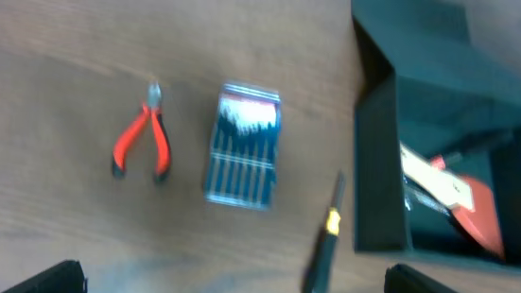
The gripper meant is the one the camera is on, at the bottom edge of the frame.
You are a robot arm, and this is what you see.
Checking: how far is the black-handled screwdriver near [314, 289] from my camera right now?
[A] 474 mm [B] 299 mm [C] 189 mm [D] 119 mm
[B] 299 mm
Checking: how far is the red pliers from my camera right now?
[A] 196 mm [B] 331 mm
[B] 331 mm
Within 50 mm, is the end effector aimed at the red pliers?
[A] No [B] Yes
[A] No
